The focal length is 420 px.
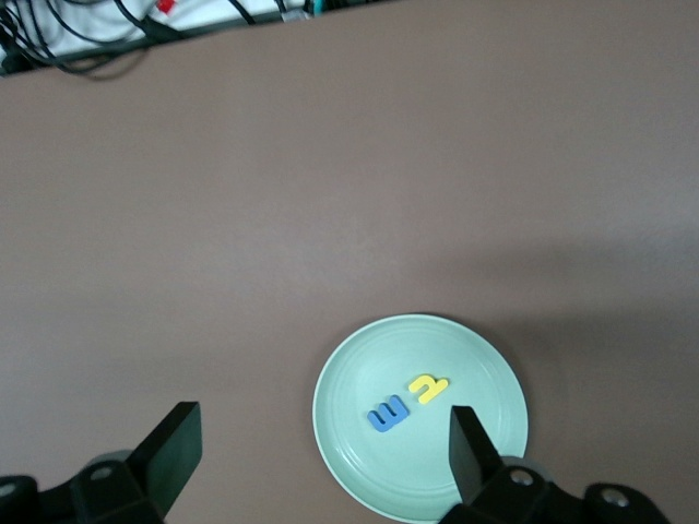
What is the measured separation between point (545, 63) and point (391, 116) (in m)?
0.15

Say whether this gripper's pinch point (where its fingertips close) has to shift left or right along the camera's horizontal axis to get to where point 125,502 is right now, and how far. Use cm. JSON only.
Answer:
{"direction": "left", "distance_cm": 3.8}

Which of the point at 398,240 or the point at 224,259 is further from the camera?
the point at 224,259

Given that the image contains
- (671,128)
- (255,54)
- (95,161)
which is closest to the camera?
(671,128)

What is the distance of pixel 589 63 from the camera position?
385 mm

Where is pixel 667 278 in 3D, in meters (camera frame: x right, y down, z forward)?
(0.282, 0.011, 0.376)

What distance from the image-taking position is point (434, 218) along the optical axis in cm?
41.4

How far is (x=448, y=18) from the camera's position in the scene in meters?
0.41

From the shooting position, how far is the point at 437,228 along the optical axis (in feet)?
1.36

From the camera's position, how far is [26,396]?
50.6 centimetres

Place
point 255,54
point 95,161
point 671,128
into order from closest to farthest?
point 671,128 → point 255,54 → point 95,161

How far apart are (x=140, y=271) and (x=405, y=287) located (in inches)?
11.71

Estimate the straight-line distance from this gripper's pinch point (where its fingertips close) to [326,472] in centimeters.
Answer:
31.5

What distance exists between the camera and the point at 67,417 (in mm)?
496

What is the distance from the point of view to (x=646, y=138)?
37.7 centimetres

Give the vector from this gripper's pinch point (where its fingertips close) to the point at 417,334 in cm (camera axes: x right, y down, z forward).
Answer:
(7.3, 0.3, 24.5)

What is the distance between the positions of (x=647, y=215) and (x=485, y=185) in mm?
145

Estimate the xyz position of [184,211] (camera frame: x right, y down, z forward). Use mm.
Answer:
(-186, -61, 464)

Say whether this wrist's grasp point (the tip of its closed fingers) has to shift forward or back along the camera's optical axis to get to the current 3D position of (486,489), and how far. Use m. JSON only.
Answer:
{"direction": "back", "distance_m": 0.064}

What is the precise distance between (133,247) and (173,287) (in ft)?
0.22

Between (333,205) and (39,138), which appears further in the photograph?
(39,138)

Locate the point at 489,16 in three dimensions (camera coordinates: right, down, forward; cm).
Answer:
(13.1, -23.9, 40.1)

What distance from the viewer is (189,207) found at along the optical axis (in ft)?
1.52

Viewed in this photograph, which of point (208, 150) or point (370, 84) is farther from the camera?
point (208, 150)

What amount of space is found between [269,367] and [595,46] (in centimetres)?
44.3

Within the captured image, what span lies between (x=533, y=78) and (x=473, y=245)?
0.544ft

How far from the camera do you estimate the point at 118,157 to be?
478 mm
